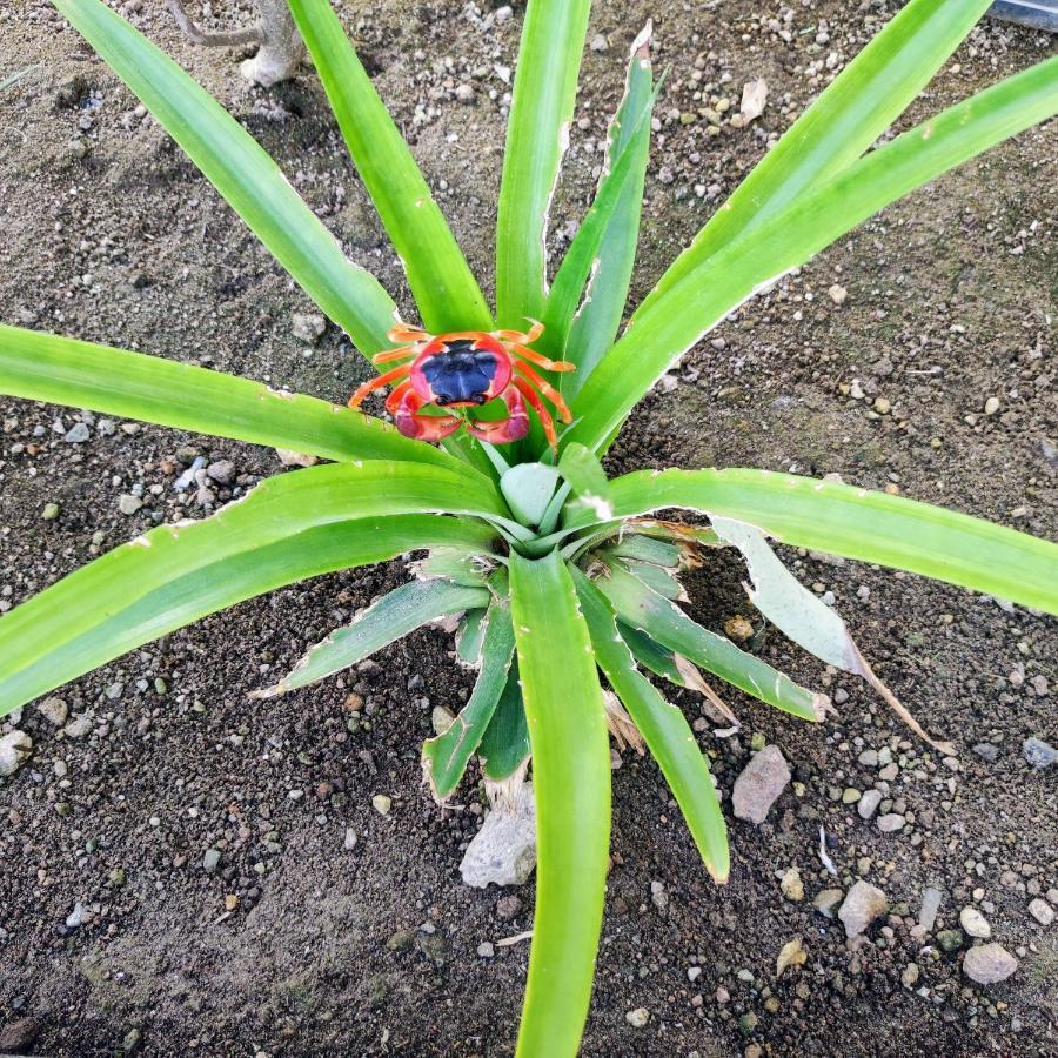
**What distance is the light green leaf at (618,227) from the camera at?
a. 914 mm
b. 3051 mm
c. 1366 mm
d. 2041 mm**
a. 914 mm

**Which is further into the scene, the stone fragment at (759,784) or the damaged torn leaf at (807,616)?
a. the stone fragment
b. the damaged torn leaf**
a. the stone fragment

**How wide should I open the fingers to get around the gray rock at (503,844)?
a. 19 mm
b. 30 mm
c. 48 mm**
c. 48 mm

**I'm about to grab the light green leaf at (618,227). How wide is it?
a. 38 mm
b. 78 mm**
a. 38 mm

